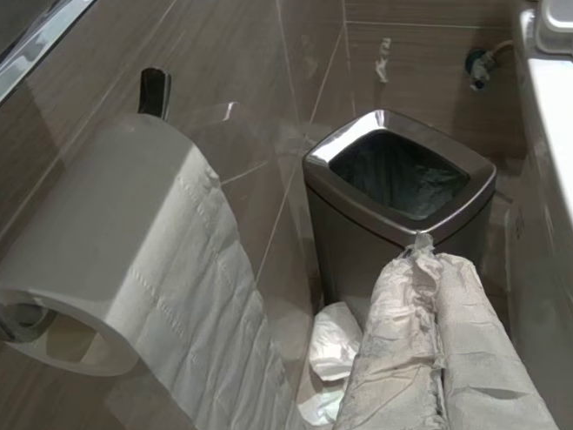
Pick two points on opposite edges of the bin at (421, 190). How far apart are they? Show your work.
True size: about 25.4 cm
Endpoints: (315, 244), (486, 158)
Apparent size = sqrt((486 - 315)^2 + (244 - 158)^2) = 191 px
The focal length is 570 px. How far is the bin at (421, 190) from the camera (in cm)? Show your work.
Depth = focal length * true size / apparent size = 570 * 25.4 / 191 = 75.8 cm
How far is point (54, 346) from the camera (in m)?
0.231
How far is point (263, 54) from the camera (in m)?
0.612
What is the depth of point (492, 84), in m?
1.068
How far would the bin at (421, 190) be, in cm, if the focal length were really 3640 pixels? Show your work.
Depth = focal length * true size / apparent size = 3640 * 25.4 / 191 = 484.1 cm
